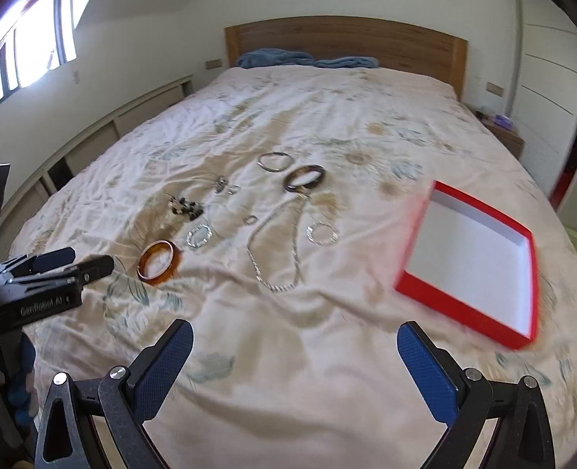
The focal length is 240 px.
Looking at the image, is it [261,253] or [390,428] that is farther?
[261,253]

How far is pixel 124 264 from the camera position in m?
0.30

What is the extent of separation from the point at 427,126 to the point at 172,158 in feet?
2.44

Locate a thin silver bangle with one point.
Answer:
[275,160]

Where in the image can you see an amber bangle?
(160, 262)

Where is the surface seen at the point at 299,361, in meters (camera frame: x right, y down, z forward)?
(0.010, 0.123, 0.212)

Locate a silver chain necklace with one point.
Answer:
(276, 251)

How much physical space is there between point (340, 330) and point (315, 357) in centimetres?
3.8

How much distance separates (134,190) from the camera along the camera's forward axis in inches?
16.78

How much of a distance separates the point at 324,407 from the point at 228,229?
0.887 feet

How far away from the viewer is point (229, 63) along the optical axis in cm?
162.7

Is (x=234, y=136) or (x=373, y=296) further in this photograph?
(x=234, y=136)

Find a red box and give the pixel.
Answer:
[473,259]

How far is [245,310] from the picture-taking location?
25.0 cm

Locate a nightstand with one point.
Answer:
(504,136)

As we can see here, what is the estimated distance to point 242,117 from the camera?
70.6cm

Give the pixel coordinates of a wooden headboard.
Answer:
(344, 41)

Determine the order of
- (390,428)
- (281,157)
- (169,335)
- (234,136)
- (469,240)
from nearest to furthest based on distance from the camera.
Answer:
1. (169,335)
2. (390,428)
3. (469,240)
4. (281,157)
5. (234,136)

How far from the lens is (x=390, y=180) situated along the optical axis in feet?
1.29

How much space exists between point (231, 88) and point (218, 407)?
1435mm

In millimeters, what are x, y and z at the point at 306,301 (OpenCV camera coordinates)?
(19, 72, 252)

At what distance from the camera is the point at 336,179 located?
406 mm

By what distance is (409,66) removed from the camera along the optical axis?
1277 mm
